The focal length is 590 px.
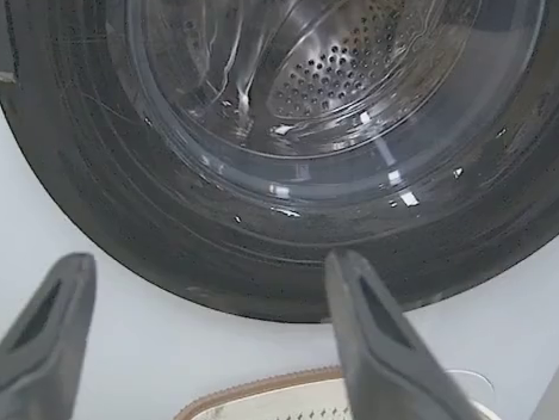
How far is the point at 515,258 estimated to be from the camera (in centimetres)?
52.3

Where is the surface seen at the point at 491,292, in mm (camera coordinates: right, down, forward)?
(207, 83, 591)

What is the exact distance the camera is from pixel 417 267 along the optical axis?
52.6 centimetres

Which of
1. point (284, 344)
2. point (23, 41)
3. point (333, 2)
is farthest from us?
point (284, 344)

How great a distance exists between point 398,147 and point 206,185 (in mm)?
176

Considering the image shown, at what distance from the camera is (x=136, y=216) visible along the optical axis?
482 millimetres

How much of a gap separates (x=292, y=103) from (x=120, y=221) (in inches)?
7.16

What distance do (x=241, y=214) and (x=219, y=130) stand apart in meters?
0.077

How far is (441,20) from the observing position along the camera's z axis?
0.493 metres

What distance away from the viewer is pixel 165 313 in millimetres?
567

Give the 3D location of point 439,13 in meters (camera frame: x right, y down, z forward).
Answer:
(0.127, -0.158, 0.491)

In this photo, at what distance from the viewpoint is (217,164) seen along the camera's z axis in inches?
20.71

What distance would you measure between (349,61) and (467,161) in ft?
0.429

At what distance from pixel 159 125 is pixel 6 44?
137mm

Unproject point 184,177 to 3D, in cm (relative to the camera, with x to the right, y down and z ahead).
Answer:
(-8.3, -2.7, 50.0)

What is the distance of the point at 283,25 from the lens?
491mm

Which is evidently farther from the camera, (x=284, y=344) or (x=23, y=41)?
(x=284, y=344)

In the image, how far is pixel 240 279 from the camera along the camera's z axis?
0.519 meters

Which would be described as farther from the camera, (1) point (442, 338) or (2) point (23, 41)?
(1) point (442, 338)

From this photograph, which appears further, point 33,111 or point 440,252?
point 440,252

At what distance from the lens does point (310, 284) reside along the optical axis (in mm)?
528

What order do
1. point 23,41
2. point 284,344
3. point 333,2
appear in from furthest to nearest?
1. point 284,344
2. point 333,2
3. point 23,41

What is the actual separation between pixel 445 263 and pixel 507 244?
0.053 metres
